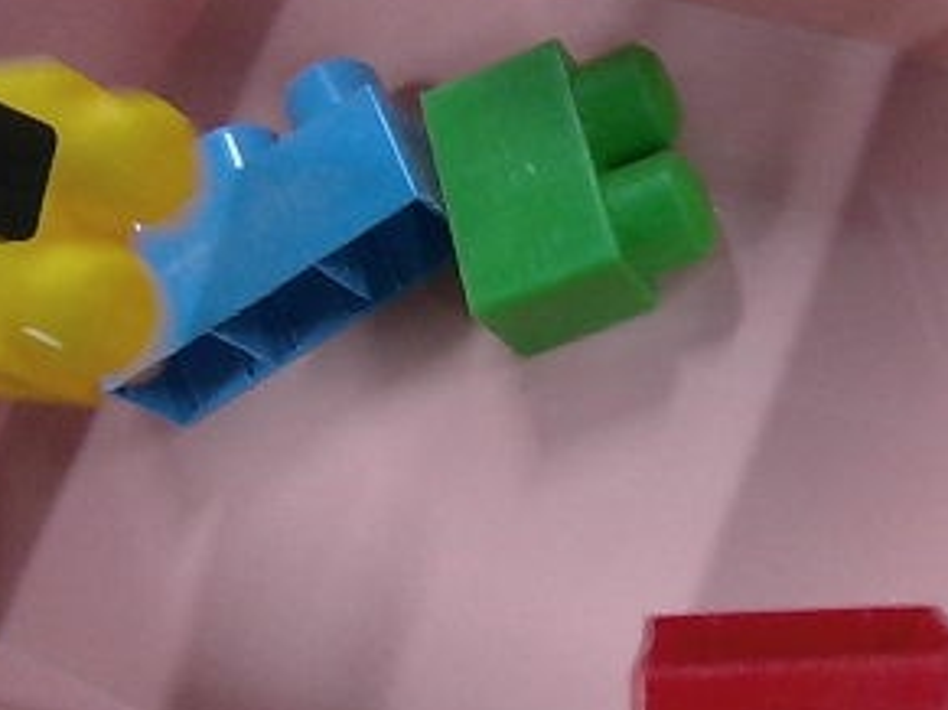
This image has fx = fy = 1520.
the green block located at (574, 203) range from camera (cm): 35.1
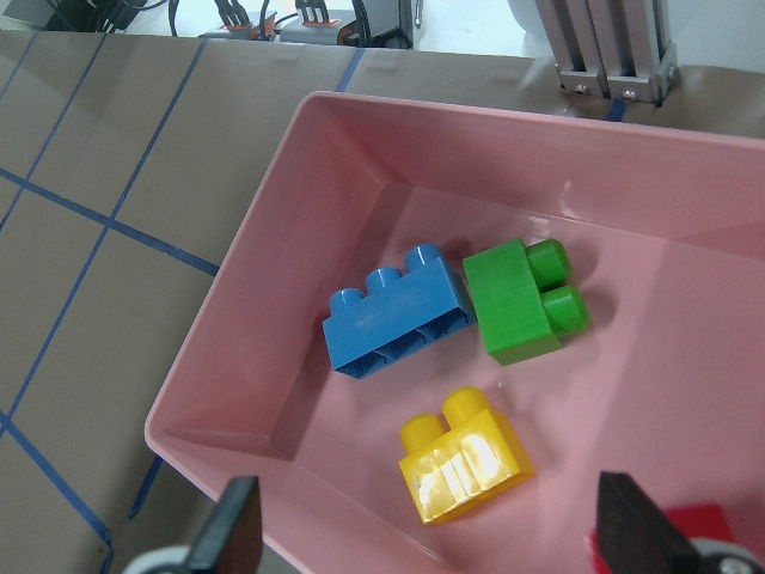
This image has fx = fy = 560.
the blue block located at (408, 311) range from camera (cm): 34.9
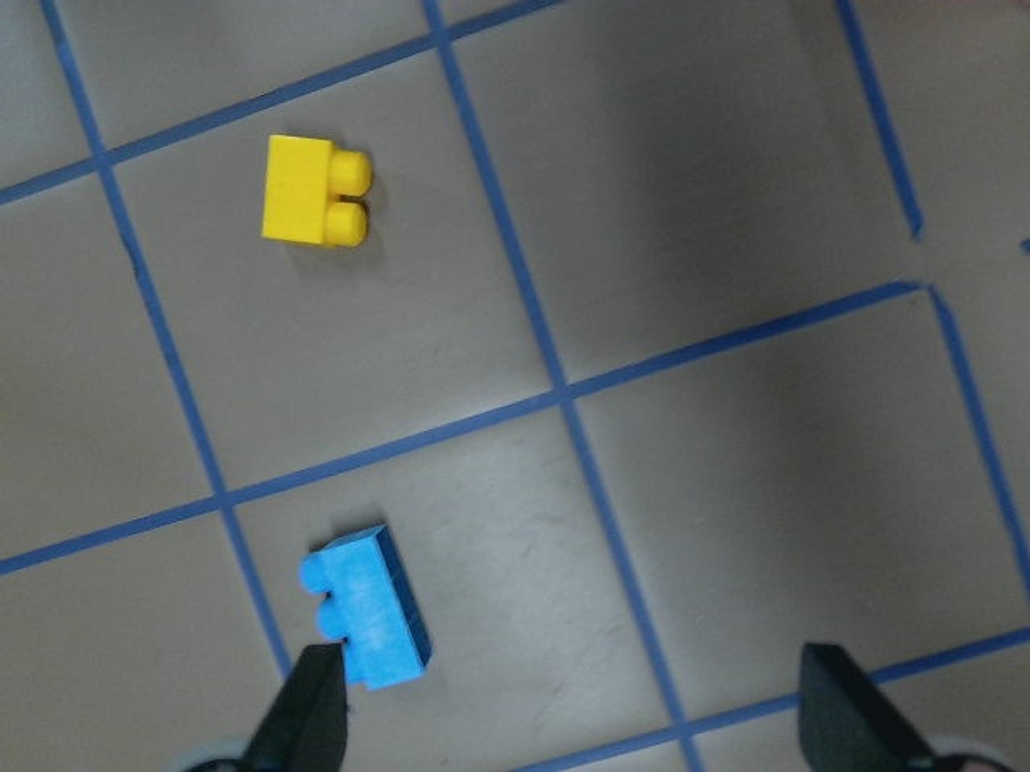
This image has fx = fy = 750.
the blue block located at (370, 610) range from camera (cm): 46.7
